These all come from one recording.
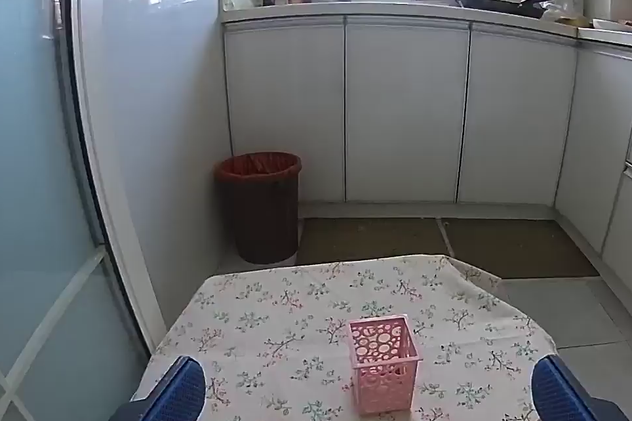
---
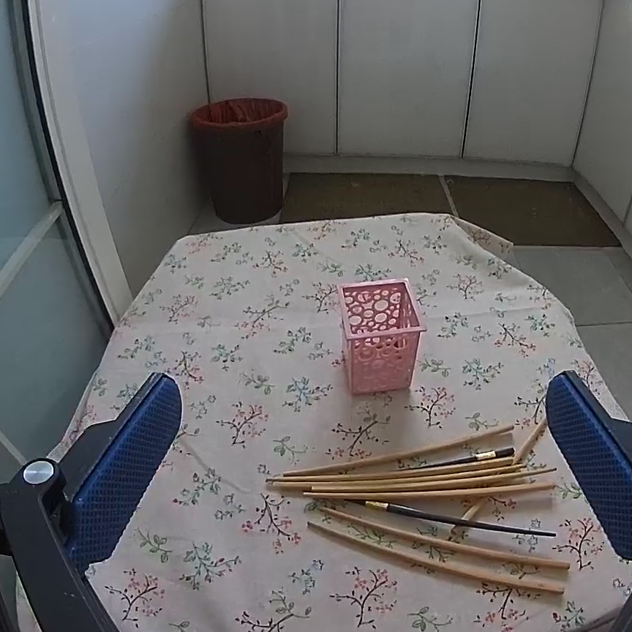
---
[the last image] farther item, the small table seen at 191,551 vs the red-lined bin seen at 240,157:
red-lined bin
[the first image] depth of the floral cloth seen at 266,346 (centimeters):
58.1
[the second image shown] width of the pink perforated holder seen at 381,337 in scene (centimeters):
7.6
